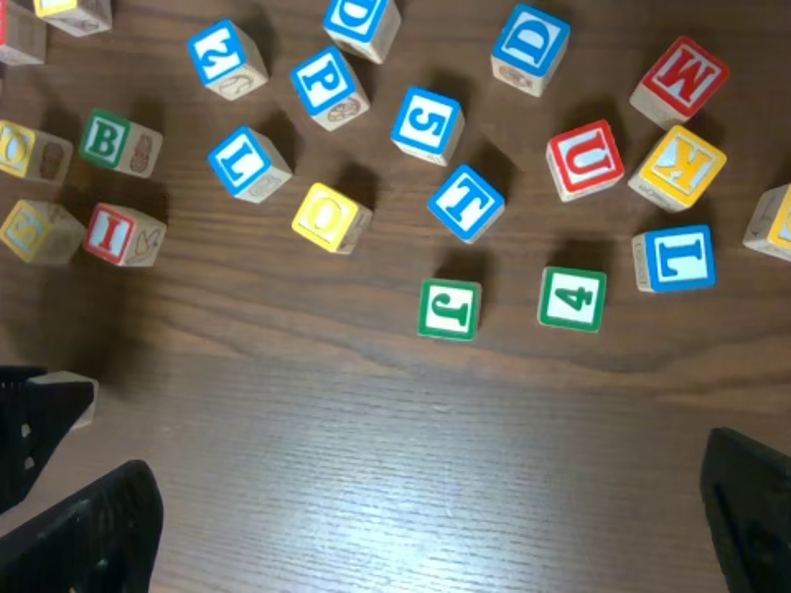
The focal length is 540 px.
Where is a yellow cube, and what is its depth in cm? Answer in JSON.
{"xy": [683, 165], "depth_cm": 26.0}
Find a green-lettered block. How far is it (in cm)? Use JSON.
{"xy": [447, 295], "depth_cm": 28.3}
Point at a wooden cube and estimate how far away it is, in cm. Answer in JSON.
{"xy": [126, 233], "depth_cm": 31.8}
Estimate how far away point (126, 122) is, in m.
0.316
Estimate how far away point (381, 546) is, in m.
0.325
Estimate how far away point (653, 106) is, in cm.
27.3
